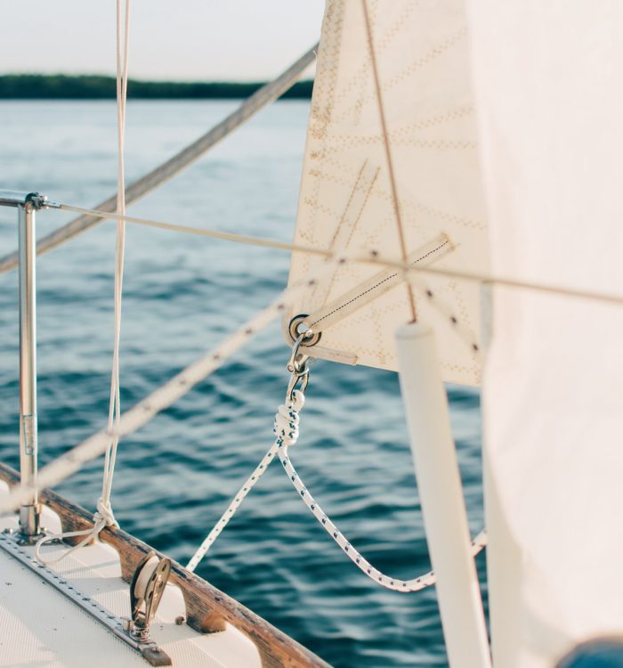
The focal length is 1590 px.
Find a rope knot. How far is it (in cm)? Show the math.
Position in the image: (288, 419)
Opposite edges: (282, 443), (296, 390)
Span in the image = √((296 − 282)² + (443 − 390)²) = 55 px
Real span ≈ 8.0 cm
Distance = focal length × real span / span in the image = 1590 × 8.0 / 55 = 231.3 cm
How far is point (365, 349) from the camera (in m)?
2.216
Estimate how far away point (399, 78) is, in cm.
200.8
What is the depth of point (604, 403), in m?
1.624
